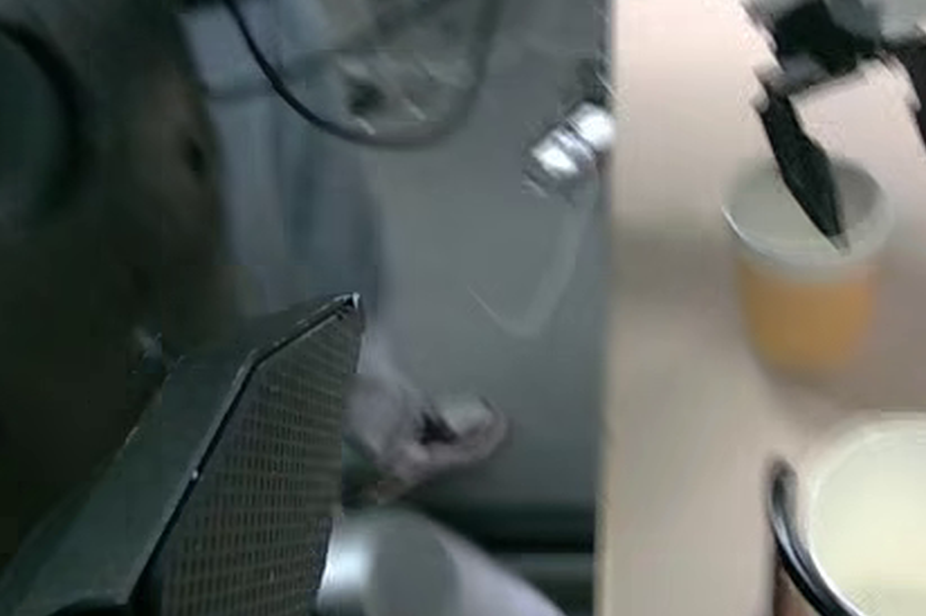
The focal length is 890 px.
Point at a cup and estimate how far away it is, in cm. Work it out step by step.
Location: (805, 284)
Endpoints: (738, 269), (877, 264)
Apparent size = √((877 − 738)² + (269 − 264)²) = 139 px
True size ≈ 5.9 cm
Distance from the camera = focal length × true size / apparent size = 890 × 5.9 / 139 = 37.8 cm
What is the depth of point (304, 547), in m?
0.082
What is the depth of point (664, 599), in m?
0.340
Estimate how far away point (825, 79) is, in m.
0.391
